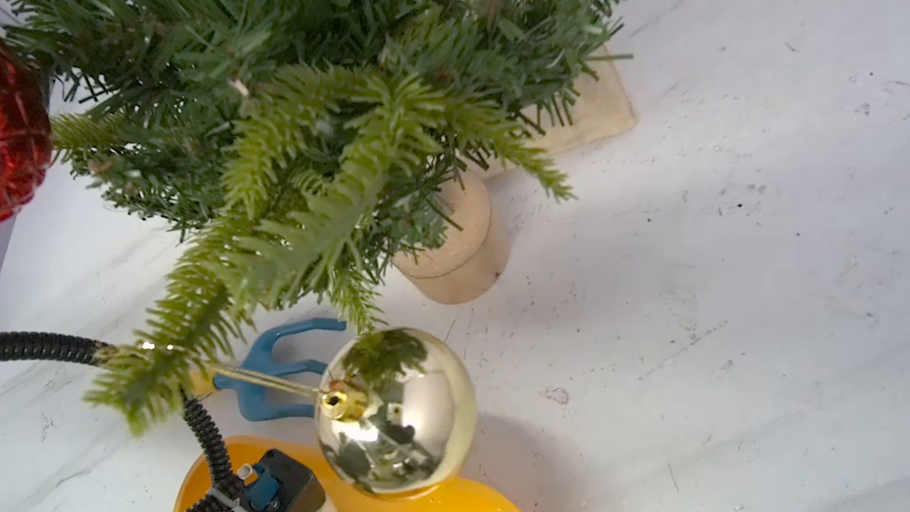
Question: Teleop here, how wide is the shiny gold bauble near (396, 414) so I can set the jaws?
Answer: 6.1 cm

